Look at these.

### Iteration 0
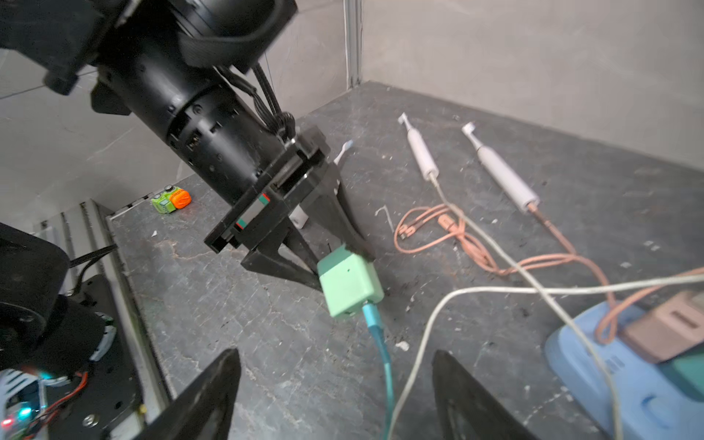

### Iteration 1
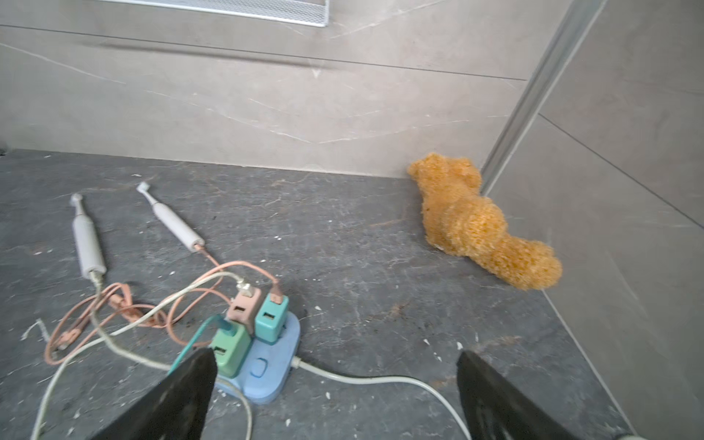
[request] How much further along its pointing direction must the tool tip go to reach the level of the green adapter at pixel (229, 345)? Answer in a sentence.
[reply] In the gripper's forward direction, the gap from the tips to the green adapter at pixel (229, 345) measures 10.8 cm.
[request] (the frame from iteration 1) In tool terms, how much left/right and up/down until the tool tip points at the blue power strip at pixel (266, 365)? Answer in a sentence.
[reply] Getting the TCP in line with the blue power strip at pixel (266, 365) takes 8.4 cm left and 17.6 cm down.
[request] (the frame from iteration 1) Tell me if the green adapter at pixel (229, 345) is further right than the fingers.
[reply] nope
